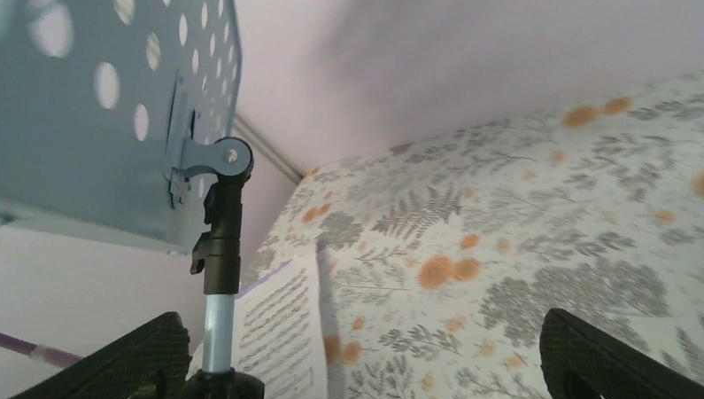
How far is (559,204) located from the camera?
406 millimetres

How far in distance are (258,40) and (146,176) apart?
530 millimetres

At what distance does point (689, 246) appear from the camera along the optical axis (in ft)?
0.986

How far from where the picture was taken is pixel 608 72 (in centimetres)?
44.1

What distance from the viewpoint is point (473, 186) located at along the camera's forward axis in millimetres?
512

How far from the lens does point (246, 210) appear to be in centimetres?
87.4

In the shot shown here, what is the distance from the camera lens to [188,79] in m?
0.247

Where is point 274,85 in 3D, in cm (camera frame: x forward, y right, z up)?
(73.3, -14.8, 21.8)

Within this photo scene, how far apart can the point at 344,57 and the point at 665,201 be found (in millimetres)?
457

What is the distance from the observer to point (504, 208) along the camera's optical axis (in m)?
0.453

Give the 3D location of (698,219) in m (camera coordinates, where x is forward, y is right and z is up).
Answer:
(0.309, 0.289, -0.017)

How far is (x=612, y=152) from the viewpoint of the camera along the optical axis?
40.4 cm

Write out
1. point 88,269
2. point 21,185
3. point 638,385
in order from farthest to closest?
point 88,269 > point 21,185 > point 638,385

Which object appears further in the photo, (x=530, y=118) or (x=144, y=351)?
(x=530, y=118)

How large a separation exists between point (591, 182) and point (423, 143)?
12.11 inches

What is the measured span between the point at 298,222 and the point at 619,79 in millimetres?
577

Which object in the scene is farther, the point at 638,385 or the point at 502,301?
the point at 502,301

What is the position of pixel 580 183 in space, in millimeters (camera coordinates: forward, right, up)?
(406, 248, 17)

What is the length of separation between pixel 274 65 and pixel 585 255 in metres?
0.575

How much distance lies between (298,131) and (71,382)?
0.784 m

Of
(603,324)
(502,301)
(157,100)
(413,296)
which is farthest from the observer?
(413,296)

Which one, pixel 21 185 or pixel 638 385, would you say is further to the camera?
pixel 21 185

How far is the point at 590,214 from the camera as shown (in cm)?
37.5
